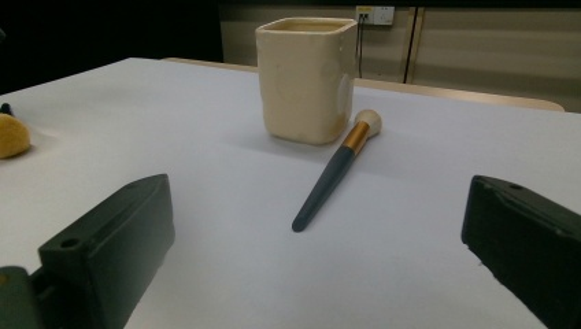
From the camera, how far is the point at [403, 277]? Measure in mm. Approximately 174 millimetres.
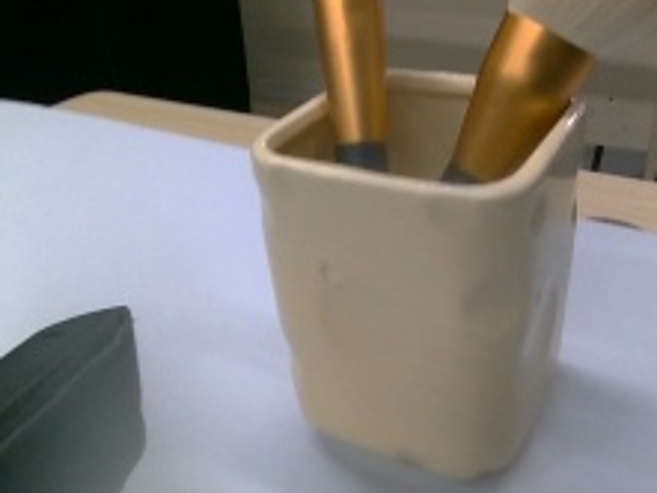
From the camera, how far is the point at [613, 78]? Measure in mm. Approximately 1326 millimetres.
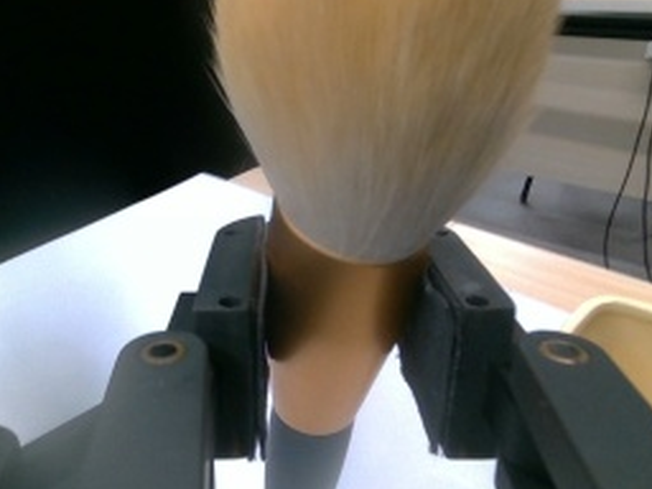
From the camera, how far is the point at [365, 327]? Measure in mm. Approximately 90 millimetres.
